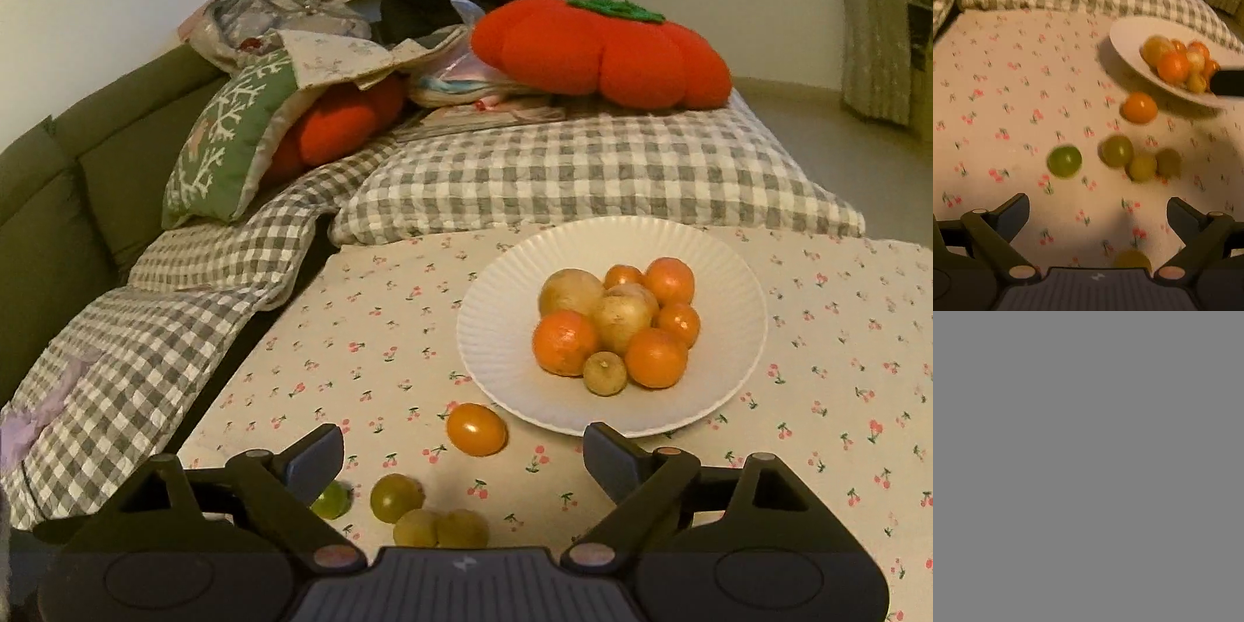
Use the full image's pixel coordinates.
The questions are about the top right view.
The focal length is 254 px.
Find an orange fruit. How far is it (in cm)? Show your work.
Location: (1139, 107)
Opposite edges: (1126, 98), (1153, 120)
Size in the image = √((1153 − 1126)² + (120 − 98)²) = 35 px
Physical size ≈ 3.7 cm
Distance from the camera = focal length × physical size ÷ size in the image = 254 × 3.7 ÷ 35 = 26.9 cm
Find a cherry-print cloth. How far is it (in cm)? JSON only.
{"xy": [976, 118], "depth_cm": 23.1}
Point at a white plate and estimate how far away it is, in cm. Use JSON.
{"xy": [1129, 43], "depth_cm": 32.7}
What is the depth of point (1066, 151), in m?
0.205
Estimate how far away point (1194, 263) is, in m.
0.062
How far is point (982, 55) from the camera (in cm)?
29.4
